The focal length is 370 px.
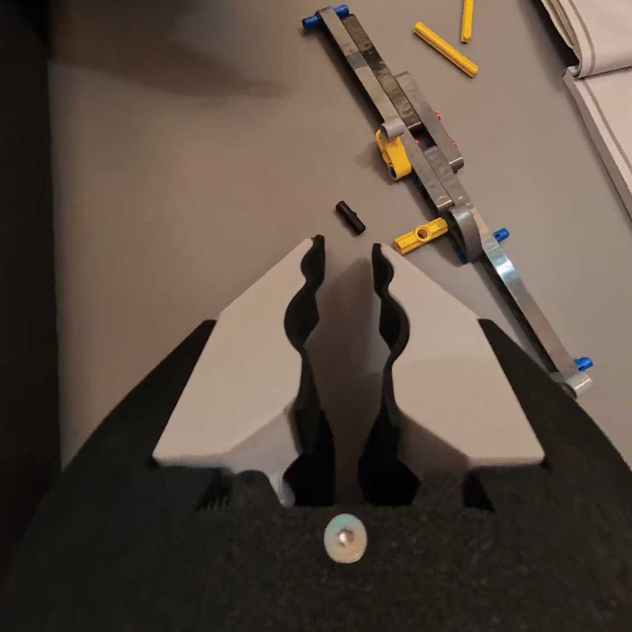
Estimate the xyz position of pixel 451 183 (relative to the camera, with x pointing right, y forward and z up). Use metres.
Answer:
(0.061, 0.154, 0.060)

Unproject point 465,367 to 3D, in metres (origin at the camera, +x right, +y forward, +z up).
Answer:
(0.033, 0.079, -0.011)

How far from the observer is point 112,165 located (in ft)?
0.539

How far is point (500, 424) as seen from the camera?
0.067 m

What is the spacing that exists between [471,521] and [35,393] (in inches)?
5.85

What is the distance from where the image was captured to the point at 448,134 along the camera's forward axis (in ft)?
0.539

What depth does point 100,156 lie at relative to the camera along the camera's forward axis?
165 mm

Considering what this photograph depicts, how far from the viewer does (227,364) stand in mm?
86

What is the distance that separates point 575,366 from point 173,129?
7.94 inches

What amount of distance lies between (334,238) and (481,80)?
0.113 metres

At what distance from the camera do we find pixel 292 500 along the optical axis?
0.145 m

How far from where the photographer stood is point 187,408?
0.077m

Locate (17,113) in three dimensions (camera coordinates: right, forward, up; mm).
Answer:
(-118, 154, 82)

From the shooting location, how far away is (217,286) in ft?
0.515

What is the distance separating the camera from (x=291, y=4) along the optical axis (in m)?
0.175
